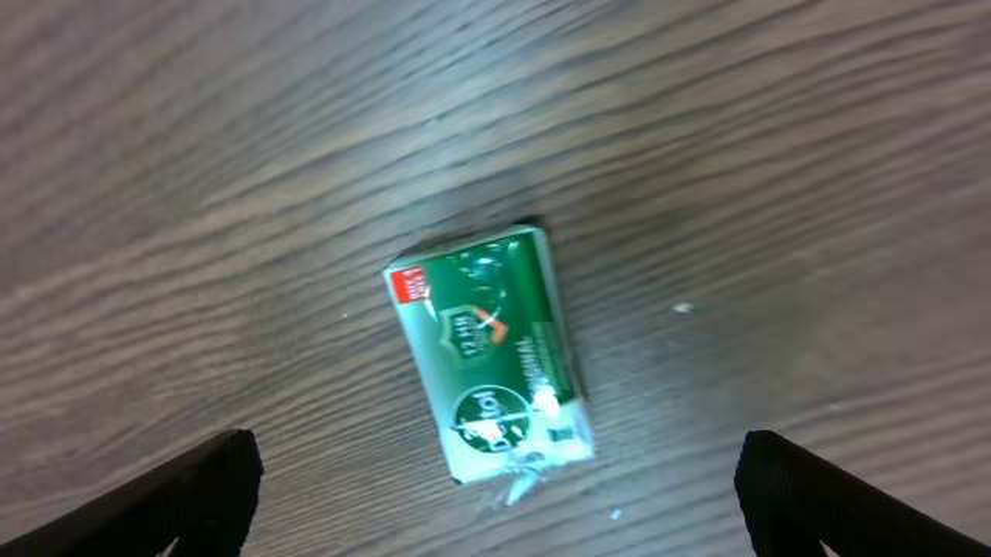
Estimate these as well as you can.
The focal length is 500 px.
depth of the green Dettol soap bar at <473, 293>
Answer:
Roughly 0.164m.
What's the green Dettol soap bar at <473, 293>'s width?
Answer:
Roughly 0.051m.
